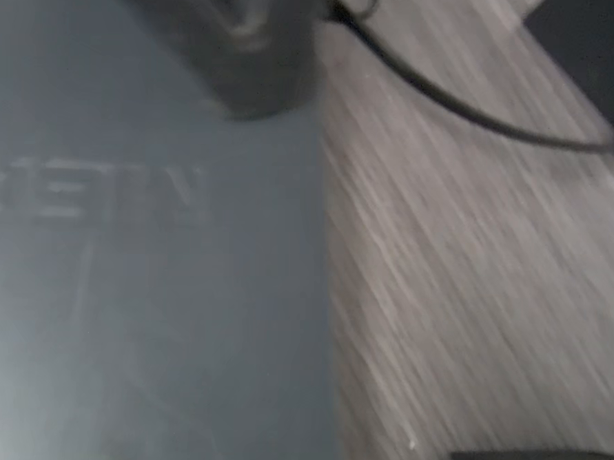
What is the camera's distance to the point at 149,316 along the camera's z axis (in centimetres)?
8.3

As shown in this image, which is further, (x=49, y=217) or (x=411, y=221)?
(x=411, y=221)

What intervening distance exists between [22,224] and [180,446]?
0.050 m

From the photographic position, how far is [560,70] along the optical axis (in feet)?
0.506

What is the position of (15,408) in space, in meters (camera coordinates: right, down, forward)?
(-0.051, 0.029, 0.071)

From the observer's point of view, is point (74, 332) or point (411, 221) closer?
point (74, 332)

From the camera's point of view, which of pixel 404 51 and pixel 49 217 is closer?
pixel 49 217

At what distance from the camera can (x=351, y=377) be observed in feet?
0.368

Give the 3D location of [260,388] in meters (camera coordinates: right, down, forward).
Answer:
(-0.009, 0.027, 0.083)

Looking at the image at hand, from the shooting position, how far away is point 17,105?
88 millimetres

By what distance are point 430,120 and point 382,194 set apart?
26 millimetres

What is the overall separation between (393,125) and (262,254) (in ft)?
0.200

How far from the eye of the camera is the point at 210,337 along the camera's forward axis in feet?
0.277

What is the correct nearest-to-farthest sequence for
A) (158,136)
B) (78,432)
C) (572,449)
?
(78,432) < (158,136) < (572,449)

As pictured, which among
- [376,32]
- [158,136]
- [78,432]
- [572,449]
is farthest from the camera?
[376,32]

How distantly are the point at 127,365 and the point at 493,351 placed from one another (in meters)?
0.089

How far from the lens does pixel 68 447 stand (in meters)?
0.071

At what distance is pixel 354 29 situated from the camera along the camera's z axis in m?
0.140

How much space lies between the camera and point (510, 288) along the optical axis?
13.0 cm

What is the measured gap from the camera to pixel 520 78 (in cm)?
15.0

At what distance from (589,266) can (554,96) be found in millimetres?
46

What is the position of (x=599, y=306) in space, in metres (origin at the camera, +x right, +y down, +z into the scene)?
(0.071, 0.019, 0.135)

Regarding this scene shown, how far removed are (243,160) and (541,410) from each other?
90mm
